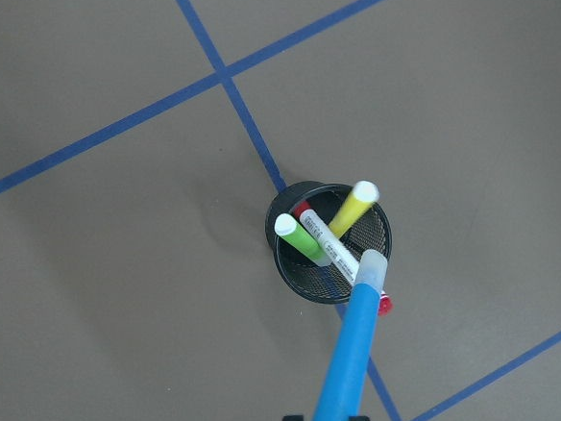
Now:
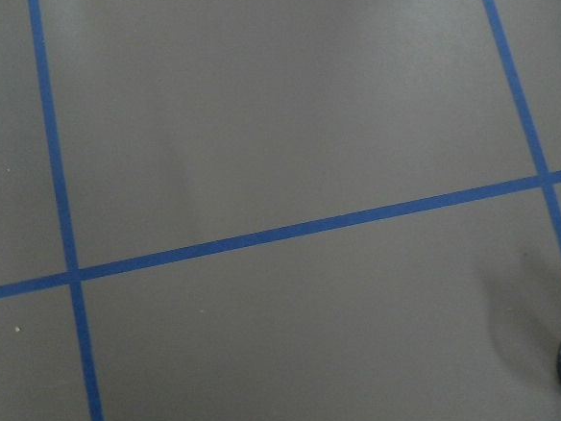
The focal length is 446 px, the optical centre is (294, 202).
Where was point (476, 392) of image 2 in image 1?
[205, 276]
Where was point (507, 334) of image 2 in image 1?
[220, 221]
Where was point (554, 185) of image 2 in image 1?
[233, 78]
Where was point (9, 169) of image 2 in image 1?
out of view
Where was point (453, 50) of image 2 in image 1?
out of view
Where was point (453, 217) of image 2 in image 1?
[146, 131]
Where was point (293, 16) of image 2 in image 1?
out of view
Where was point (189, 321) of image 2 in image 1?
out of view
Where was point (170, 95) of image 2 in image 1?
out of view
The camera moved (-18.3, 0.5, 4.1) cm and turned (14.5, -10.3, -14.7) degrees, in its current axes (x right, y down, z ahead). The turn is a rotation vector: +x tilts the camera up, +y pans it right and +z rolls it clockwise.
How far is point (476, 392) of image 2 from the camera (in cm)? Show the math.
Match in image 1: (205, 276)
Lens distortion: small
Without the rotation = (205, 276) rotated by (-14.5, 10.3, 14.7) degrees = (251, 379)
Disparity in x = 251 - 476 = -225 px
Pixels from centre = 251 - 294 = -43 px
Depth = (focal length · move right - pixels from centre · move ahead) / disparity = (446 · (-18.3) - (-43) · 4.1) / (-225) = (-8161.8 - (-176.3)) / (-225) = -7985.5 / (-225) = 35.5 cm
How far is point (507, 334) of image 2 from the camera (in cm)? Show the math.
Match in image 1: (220, 221)
Lens distortion: small
Without the rotation = (220, 221) rotated by (-14.5, 10.3, 14.7) degrees = (282, 326)
Disparity in x = 282 - 507 = -225 px
Pixels from centre = 282 - 294 = -12 px
Depth = (focal length · move right - pixels from centre · move ahead) / disparity = (446 · (-18.3) - (-12) · 4.1) / (-225) = (-8161.8 - (-49.2)) / (-225) = -8112.6 / (-225) = 36.1 cm
